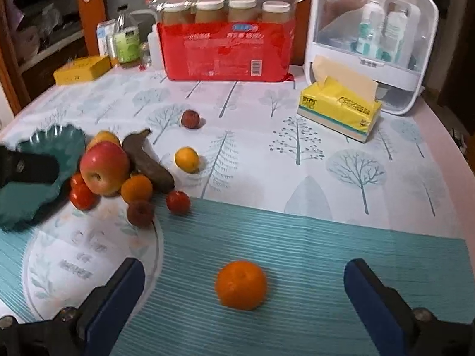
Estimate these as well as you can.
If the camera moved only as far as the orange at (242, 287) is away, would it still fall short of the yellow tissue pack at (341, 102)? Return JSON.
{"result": "yes"}
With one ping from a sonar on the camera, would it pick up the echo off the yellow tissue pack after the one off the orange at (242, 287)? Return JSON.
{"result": "yes"}
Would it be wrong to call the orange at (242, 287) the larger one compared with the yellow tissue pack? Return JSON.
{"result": "yes"}
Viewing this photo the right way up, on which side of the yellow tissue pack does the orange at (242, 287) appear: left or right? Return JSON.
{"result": "left"}
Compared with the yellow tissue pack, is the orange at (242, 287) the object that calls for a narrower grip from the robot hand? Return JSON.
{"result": "yes"}
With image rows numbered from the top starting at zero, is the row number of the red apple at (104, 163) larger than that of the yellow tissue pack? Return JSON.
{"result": "yes"}
